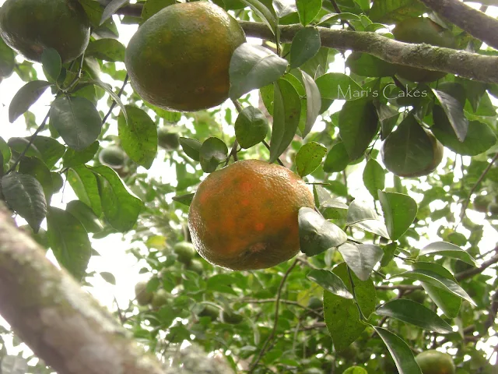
How about the orange fruit at <247, 214>, does it exceed 2.2 inches across? yes
Who is nearer to the camera, the orange fruit at <247, 214> or the twig at <29, 142>? the orange fruit
